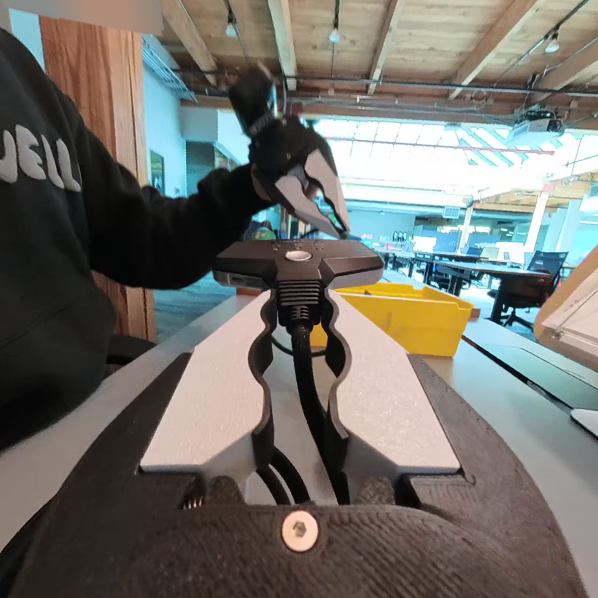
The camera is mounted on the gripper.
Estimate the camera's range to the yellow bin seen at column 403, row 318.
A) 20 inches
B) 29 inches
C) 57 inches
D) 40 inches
A
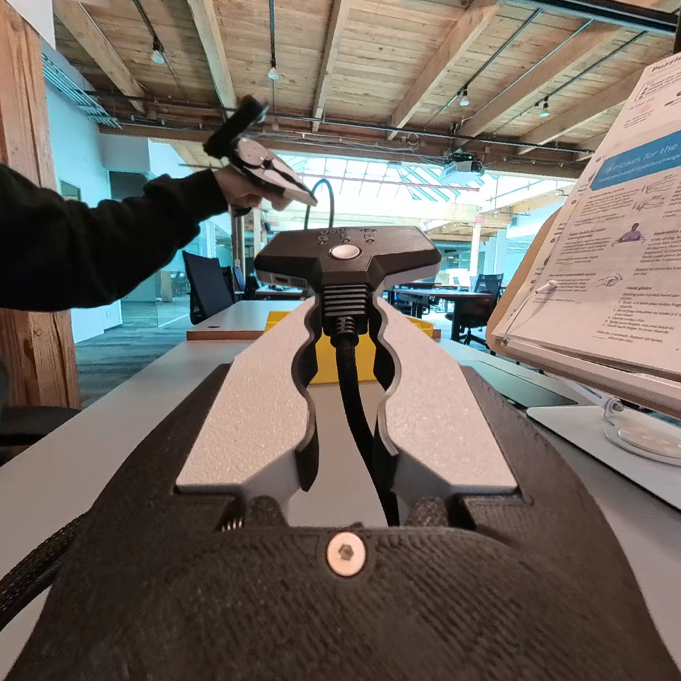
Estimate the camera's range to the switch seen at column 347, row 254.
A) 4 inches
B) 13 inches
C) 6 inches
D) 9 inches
C
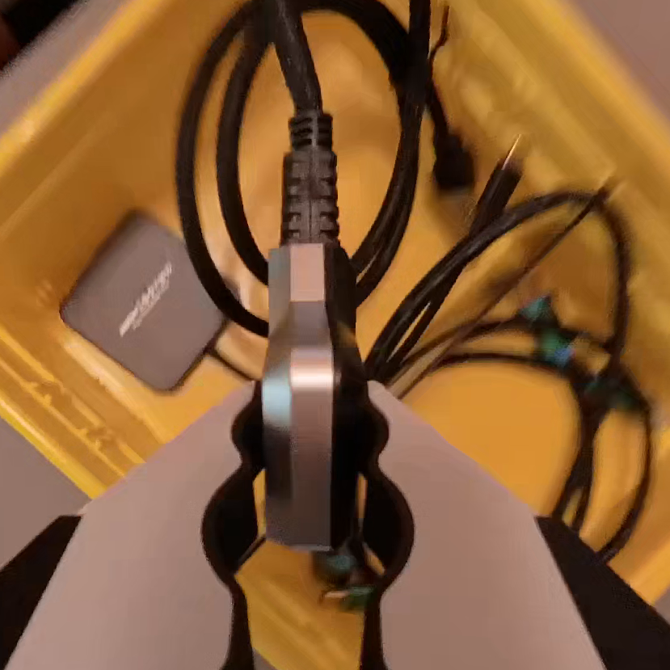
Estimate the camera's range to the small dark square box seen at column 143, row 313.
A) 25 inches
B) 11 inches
B
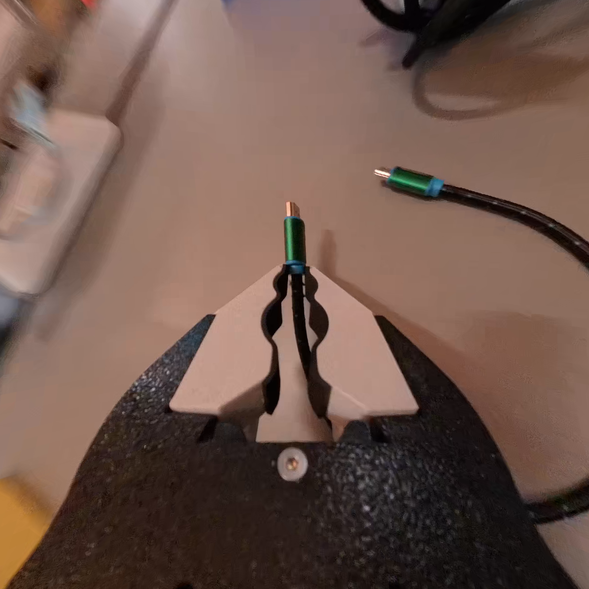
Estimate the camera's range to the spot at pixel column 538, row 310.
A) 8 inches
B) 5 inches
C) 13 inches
B
